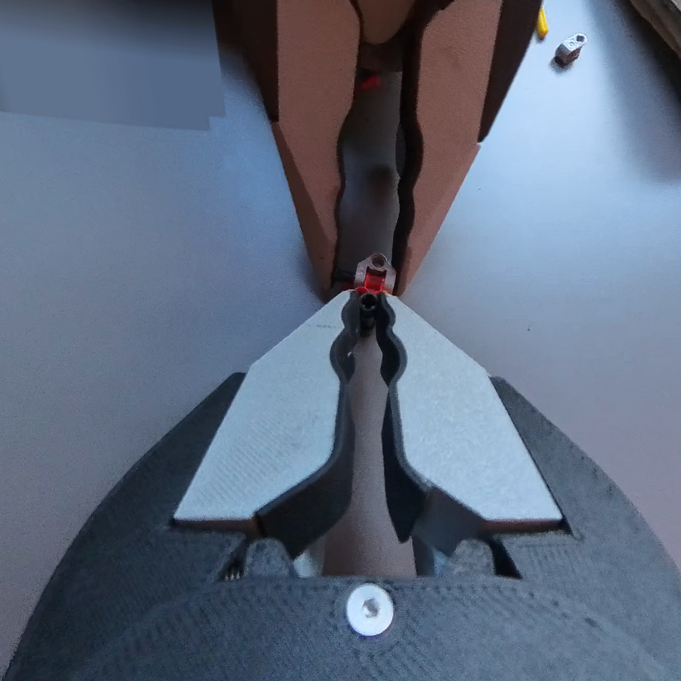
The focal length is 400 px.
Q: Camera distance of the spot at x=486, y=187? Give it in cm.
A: Close to 18.7 cm.
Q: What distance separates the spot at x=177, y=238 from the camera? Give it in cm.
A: That's 18.2 cm.
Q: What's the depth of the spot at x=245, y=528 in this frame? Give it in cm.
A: Depth: 6.5 cm.
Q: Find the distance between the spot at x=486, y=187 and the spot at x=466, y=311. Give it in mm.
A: Roughly 66 mm in a straight line.
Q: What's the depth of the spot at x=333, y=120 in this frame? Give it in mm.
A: 130 mm, roughly.
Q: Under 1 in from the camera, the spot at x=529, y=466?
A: No
